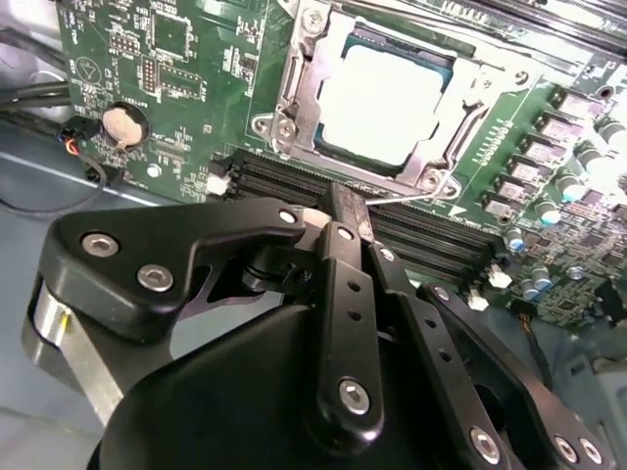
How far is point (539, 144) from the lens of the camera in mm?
156

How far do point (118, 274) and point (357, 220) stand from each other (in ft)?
0.279

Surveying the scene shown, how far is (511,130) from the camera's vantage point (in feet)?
0.530

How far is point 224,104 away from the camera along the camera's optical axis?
17.8cm

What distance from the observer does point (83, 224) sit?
0.242 ft

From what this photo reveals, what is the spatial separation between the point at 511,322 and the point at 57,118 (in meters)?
0.285

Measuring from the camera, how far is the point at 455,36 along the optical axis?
0.142m

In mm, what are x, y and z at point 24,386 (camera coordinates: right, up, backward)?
(-99, -53, -132)

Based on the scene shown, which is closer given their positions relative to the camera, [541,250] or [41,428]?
[41,428]

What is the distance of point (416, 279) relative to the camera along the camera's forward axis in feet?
0.732

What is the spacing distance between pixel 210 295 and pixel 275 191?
4.20 inches

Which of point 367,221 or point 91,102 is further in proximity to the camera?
point 91,102

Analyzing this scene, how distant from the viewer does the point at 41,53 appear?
0.634 ft

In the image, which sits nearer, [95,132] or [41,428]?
[41,428]

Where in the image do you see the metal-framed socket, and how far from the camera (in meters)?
(295, 98), 0.164 meters

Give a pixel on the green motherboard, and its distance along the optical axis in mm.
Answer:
(177,59), 168 mm

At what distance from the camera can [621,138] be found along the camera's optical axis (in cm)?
14.7

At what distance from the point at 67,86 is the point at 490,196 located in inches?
8.59

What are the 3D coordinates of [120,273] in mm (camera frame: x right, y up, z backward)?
(-34, -7, -68)

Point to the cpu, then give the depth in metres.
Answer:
(384, 101), 0.156 metres
